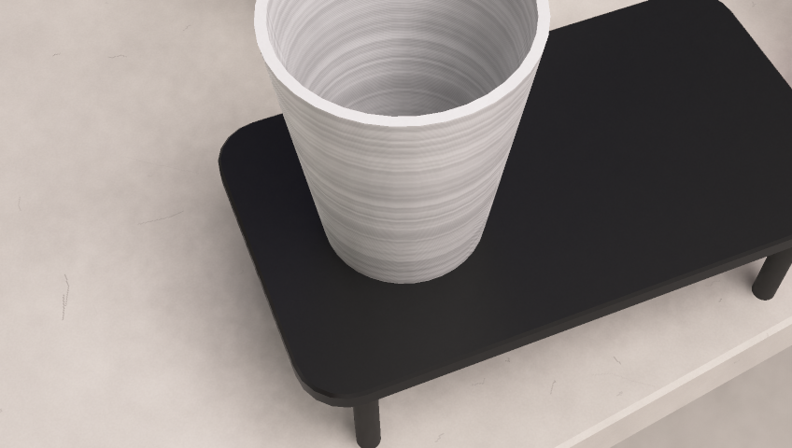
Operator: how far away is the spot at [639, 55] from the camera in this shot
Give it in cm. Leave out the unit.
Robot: 38.8
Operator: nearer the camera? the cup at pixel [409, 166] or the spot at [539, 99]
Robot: cup at pixel [409, 166]
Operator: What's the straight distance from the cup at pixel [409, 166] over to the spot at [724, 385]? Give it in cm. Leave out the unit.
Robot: 84.6
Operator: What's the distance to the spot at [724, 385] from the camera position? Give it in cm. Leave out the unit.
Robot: 104.2
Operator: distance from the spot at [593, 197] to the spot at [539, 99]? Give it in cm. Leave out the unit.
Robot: 4.4
